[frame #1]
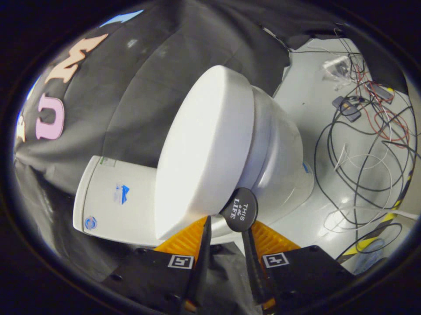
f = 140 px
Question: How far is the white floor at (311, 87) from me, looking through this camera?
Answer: 17.2 in

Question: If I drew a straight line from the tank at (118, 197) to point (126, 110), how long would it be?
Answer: 16.5 in

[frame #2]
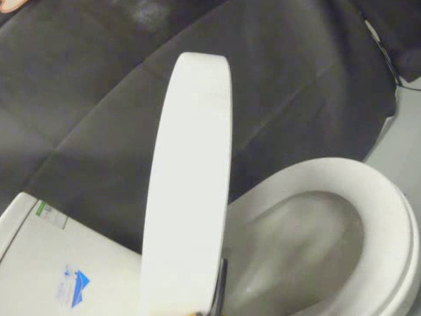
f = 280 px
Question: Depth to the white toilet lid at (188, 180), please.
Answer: 4.9 in

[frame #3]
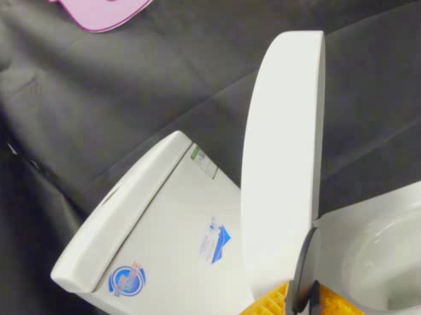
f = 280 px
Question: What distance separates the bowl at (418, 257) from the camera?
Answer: 14.9 in

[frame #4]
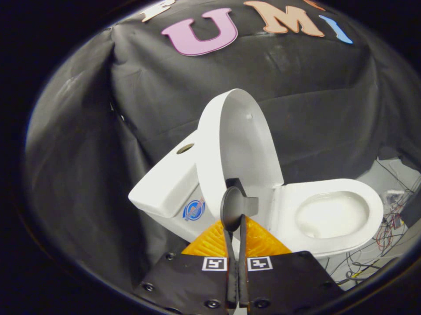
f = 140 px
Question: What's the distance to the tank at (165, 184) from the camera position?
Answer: 8.6 in

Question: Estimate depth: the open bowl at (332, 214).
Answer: 13.7 in

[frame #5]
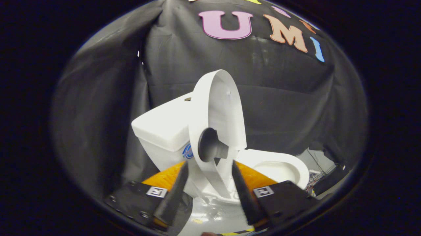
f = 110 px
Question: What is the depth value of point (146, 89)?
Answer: 18.8 in

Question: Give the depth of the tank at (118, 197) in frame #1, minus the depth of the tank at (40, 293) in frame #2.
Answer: 2.4 in

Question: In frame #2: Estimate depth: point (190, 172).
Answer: 5.0 in

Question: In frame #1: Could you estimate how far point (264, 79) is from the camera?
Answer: 24.7 in

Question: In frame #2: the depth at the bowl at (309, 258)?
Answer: 17.2 in

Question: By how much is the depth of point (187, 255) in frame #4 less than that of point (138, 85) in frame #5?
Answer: 14.4 in

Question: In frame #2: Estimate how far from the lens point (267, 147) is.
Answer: 30.1 in

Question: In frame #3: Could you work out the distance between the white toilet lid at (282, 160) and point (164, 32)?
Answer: 22.8 in

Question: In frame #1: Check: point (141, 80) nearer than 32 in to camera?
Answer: yes

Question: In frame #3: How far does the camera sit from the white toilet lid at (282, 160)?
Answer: 4.9 in

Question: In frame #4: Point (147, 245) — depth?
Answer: 15.8 in

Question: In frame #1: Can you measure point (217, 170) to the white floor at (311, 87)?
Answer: 25.7 in

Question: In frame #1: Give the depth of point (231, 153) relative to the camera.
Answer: 4.3 in

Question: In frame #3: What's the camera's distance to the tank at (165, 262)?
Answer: 13.1 in

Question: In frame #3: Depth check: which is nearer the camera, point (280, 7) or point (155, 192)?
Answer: point (155, 192)

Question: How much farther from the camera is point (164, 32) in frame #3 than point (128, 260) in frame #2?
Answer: 3.3 in

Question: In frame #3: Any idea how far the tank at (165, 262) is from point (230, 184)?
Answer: 8.7 in

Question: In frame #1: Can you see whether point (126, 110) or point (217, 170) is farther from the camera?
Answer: point (126, 110)

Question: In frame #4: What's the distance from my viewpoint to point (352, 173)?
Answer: 24.7 in

